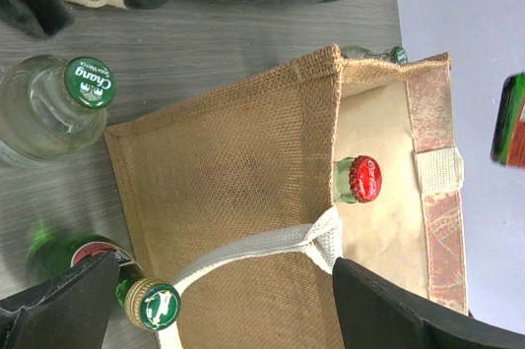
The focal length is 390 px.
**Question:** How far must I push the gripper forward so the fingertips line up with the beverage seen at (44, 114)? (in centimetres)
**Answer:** 10 cm ahead.

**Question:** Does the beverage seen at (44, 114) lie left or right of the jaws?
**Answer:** I'd say left.

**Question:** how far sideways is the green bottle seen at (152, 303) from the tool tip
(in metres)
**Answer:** Just about 0.04 m to the left.

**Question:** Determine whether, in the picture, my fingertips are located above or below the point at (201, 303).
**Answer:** In the picture, the fingertips are above the point at (201, 303).

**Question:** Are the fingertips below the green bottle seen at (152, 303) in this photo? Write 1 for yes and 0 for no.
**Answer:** 0.

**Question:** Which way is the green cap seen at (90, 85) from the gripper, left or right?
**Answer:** Left for the green cap seen at (90, 85).

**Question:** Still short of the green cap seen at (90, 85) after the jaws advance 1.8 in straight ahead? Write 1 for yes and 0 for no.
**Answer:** 1

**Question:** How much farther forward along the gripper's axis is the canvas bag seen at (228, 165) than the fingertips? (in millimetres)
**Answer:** About 117 mm.

